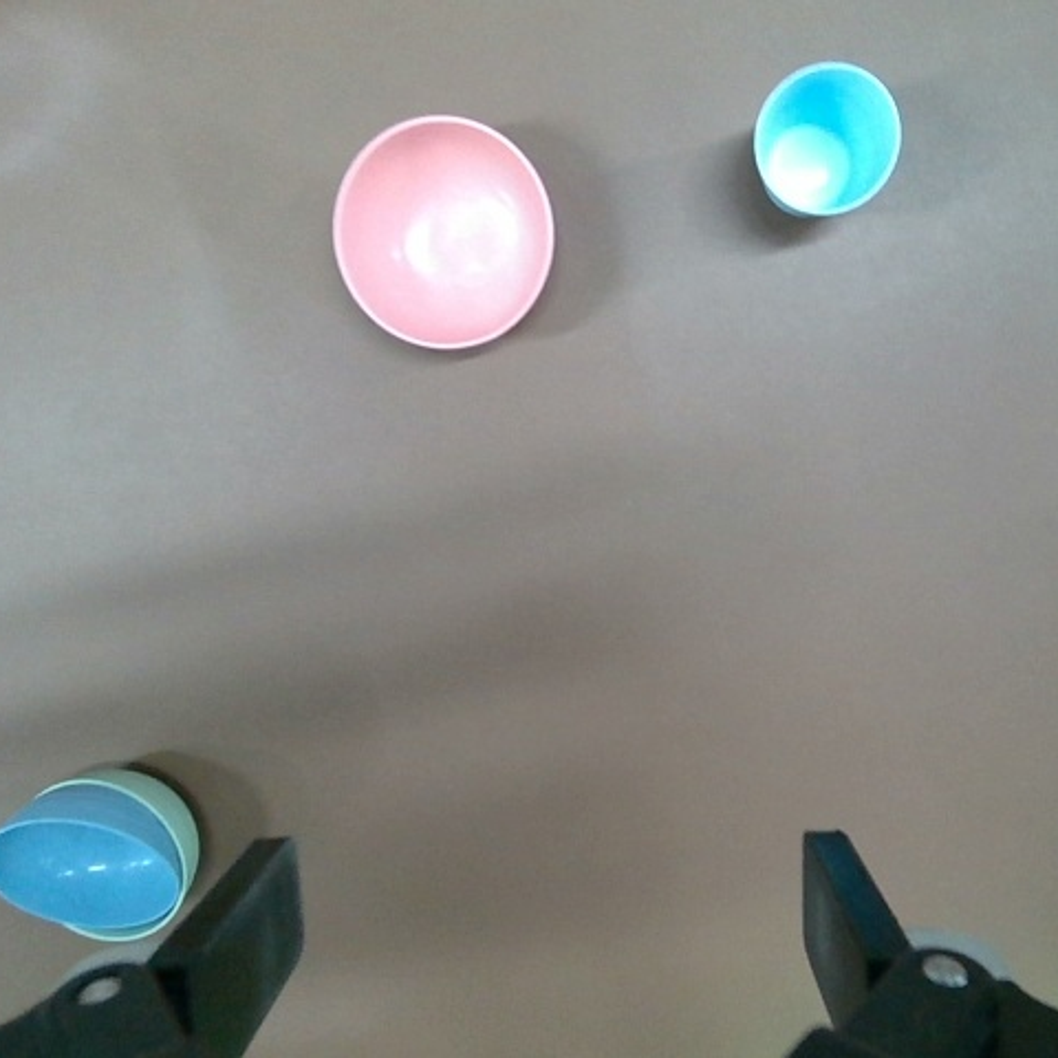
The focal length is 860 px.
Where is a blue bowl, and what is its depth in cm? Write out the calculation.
Pixel: (89, 860)
Edge pixels: (81, 785), (81, 926)
Apparent size = 926 - 785 = 141 px
True size ≈ 9.9 cm
Distance from the camera = focal length · true size / apparent size = 860 · 9.9 / 141 = 60.4 cm
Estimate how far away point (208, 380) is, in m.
0.598
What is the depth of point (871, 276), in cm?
54.2
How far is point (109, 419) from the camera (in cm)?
61.2
